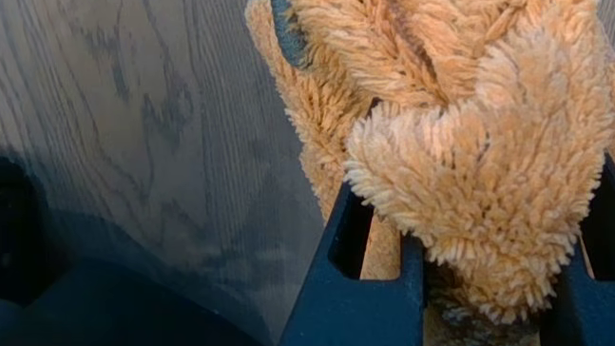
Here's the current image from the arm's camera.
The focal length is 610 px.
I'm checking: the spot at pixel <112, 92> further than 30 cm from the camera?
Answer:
Yep.
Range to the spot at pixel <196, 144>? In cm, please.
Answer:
45.5 cm.
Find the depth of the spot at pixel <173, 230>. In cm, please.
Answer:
49.9 cm.
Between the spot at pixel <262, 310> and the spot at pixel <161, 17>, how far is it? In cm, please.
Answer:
24.6 cm.
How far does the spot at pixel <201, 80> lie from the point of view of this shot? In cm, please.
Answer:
43.4 cm.
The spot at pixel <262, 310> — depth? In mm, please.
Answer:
526 mm.
